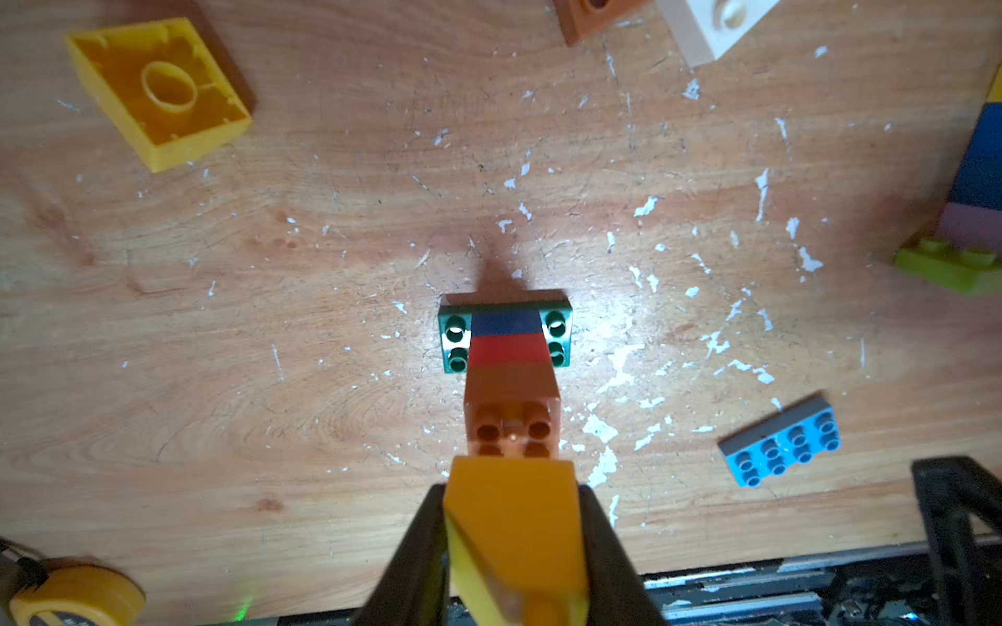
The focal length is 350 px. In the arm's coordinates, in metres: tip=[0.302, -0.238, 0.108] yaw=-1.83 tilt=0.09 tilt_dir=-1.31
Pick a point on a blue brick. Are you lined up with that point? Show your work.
Blue brick: at (784, 442)
Spot straight below the gripper: (501, 438)
Gap right in the picture: about 0.172 m
Gap up in the picture: about -0.072 m
Picture right, in the arm's axes = (cos(yaw), sin(yaw)) = (cos(-1.83), sin(-1.83)) = (-0.256, -0.967)
Picture up, in the arm's axes = (-sin(yaw), cos(yaw)) = (0.967, -0.256)
Move = gap right * picture right + gap up * picture up = 0.172 * (-0.256, -0.967) + (-0.072) * (0.967, -0.256) = (-0.114, -0.148) m
New position = tip + move = (0.302, -0.238) + (-0.114, -0.148) = (0.188, -0.386) m
Length of the move = sqrt((-0.114)^2 + (-0.148)^2) = 0.187 m
Lined up (within 0.02 m)? 0.187 >= 0.02, so no
